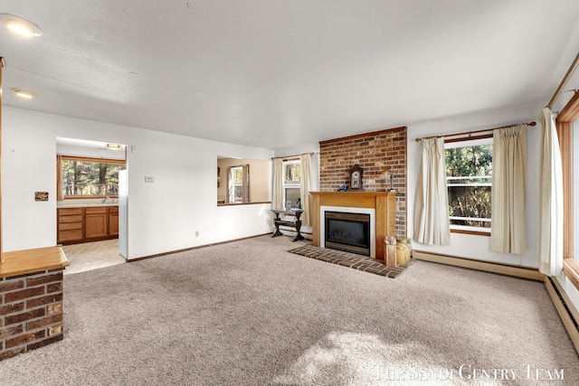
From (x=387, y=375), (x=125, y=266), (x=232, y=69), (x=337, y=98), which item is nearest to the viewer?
(x=387, y=375)

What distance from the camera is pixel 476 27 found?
1663 mm

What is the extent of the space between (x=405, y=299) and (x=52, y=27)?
3.89 m

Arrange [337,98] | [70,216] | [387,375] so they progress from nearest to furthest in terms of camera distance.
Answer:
[387,375] < [337,98] < [70,216]

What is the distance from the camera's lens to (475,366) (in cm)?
166

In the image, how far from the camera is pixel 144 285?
312 centimetres

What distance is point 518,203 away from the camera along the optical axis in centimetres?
331

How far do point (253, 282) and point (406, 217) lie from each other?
2.96m

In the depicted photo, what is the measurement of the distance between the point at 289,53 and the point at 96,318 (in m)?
3.01

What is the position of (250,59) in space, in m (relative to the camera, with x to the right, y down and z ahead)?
(-0.34, -1.16, 2.06)

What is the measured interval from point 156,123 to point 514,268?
5922 mm

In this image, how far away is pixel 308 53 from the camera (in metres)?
1.98

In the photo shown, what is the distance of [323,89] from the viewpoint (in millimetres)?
2715

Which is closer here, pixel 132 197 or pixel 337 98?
pixel 337 98

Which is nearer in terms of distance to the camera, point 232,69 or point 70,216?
point 232,69

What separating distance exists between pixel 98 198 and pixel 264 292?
5.80 meters

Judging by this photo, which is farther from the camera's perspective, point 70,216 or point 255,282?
point 70,216

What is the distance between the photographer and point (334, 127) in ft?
14.2

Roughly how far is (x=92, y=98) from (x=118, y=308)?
8.05 ft

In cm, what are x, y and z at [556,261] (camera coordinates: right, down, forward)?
(286, 74, 255)

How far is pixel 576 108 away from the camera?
2.30 meters

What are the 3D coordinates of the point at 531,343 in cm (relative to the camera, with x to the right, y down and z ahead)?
(193, 121, 190)

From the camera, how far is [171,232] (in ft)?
15.4
